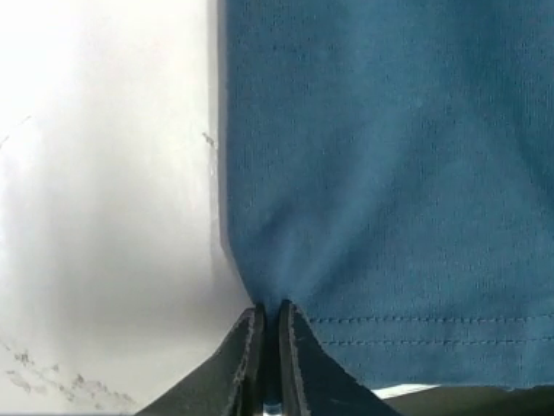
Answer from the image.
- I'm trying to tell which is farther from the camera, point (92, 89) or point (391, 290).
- Point (391, 290).
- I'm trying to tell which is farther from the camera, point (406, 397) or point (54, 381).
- Point (406, 397).
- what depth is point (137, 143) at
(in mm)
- 134 mm.
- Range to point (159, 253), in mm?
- 140 mm.
